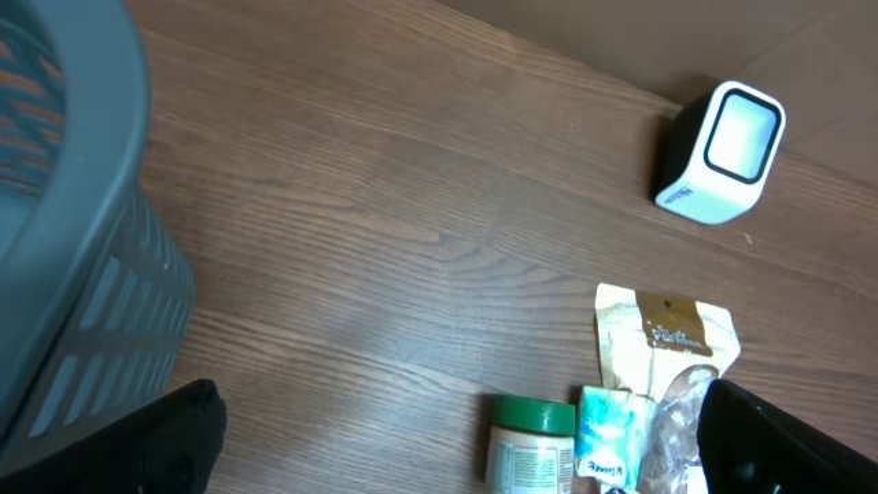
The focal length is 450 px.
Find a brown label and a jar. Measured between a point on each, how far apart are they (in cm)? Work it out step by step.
Brown label: pixel (668, 313), depth ≈ 45.3 cm
Jar: pixel (535, 423), depth ≈ 34.3 cm
Gap across the image ≈ 17.4 cm
Depth gap = 45.3 - 34.3 = 11.0 cm
Total distance = √(gap across the image² + depth gap²) = √(17.4² + 11.0²) = 20.6 cm
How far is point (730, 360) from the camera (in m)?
0.447
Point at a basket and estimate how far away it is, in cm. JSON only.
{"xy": [92, 253], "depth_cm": 10.3}
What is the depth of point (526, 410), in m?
0.349
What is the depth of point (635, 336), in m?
0.432
